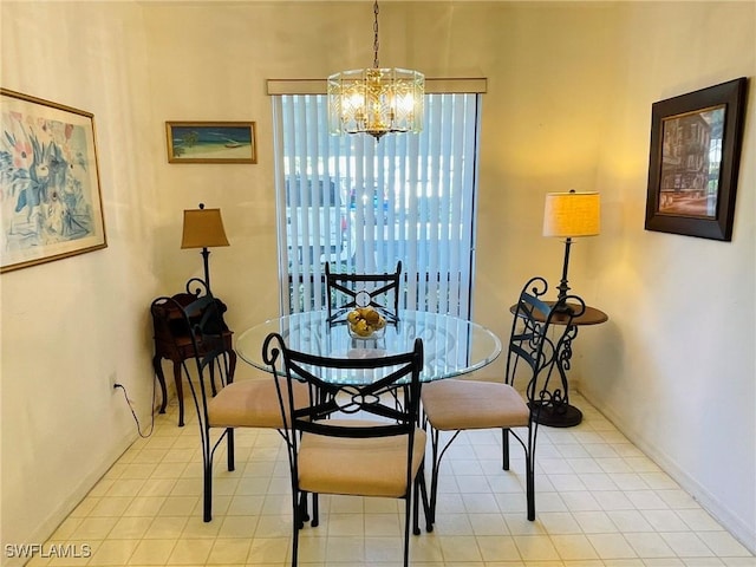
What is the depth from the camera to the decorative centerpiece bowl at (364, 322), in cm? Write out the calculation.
Edges: (347, 322), (386, 322)
True span parallel to the image plane ≈ 19.2 cm
Apparent span = 386 − 347 = 39 px
Focal length ≈ 490 px
Depth = focal length × true span / apparent span = 490 × 19.2 / 39 = 241.2 cm
